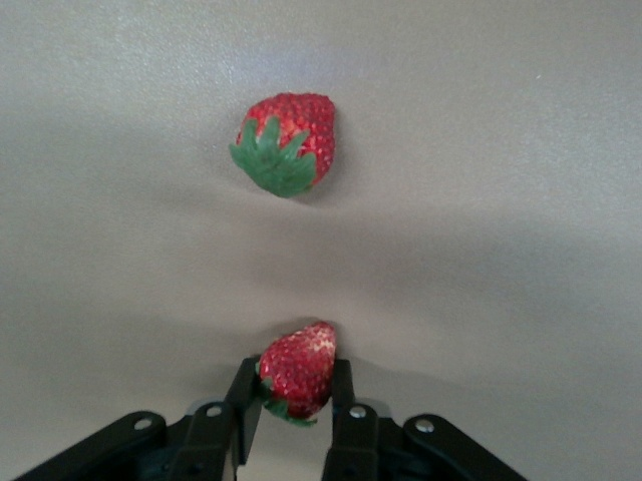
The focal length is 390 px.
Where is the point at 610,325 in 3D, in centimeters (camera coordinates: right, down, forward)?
(11.4, 3.3, 15.3)

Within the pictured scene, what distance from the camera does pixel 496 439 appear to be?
0.165m

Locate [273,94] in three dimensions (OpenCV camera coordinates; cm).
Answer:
(-1.8, -5.3, 13.8)

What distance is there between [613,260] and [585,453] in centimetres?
8.6

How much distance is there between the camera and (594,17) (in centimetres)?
12.9

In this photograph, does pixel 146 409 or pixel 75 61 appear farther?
pixel 146 409

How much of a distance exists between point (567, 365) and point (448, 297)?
0.190ft

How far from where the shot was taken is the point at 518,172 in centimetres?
14.1

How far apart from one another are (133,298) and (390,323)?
4.09 inches

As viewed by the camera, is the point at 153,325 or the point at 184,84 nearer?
the point at 184,84

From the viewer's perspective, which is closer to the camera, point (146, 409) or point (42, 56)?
point (42, 56)

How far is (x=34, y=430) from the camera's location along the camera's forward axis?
17.1 cm

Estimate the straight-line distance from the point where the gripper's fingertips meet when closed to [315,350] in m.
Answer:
0.031

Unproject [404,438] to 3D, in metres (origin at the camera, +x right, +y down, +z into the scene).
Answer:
(0.023, 0.056, 0.109)

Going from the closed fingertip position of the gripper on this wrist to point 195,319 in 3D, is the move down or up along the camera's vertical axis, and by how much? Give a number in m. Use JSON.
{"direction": "up", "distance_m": 0.028}

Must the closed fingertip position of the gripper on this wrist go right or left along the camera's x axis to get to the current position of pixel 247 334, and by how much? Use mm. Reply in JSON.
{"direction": "left", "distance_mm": 20}

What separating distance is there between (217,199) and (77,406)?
0.113m

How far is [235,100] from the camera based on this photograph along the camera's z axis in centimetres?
13.9

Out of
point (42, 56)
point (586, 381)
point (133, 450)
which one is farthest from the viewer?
point (586, 381)

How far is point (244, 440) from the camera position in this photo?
0.422 ft

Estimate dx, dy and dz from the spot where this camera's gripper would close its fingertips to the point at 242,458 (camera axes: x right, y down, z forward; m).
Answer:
(-0.016, 0.011, -0.038)

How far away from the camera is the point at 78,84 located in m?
0.139

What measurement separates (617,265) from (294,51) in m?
0.145

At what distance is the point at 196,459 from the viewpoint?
0.298ft

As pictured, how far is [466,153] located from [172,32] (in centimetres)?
11.3

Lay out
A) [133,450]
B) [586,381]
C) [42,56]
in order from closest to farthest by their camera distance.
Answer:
[133,450], [42,56], [586,381]

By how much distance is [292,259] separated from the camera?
0.495 ft
